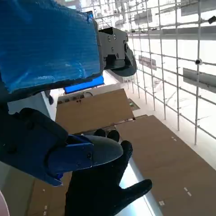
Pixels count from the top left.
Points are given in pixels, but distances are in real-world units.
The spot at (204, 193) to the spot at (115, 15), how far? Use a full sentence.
A string stretched from the spot at (204, 193) to the spot at (115, 15) would measure 3.95 meters.
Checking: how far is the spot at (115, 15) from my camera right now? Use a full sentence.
In this image, the depth of the spot at (115, 15) is roughly 4.17 meters.
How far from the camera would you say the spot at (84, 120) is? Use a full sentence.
As far as I can tell, the spot at (84, 120) is 3.28 meters from the camera.
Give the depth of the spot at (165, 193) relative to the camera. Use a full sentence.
The spot at (165, 193) is at a depth of 1.91 meters.
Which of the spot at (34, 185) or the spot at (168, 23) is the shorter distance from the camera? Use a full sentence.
Between the spot at (34, 185) and the spot at (168, 23), the one more in the foreground is the spot at (34, 185).
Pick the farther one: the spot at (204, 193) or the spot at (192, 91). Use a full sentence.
Between the spot at (204, 193) and the spot at (192, 91), the more distant from the lens is the spot at (192, 91).
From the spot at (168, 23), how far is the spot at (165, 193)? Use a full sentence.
A string stretched from the spot at (168, 23) to the spot at (165, 193) would measure 2.86 meters.
